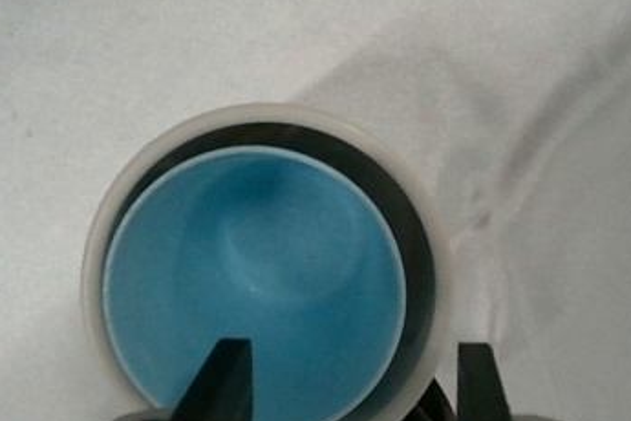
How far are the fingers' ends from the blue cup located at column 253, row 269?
Around 9.0 cm, I'd say.
